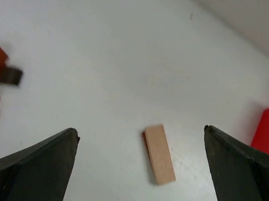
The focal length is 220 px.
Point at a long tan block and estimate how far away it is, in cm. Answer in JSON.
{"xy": [160, 154], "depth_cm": 33.3}
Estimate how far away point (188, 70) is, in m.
0.419
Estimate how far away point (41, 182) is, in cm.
10.0
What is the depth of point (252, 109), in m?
0.416
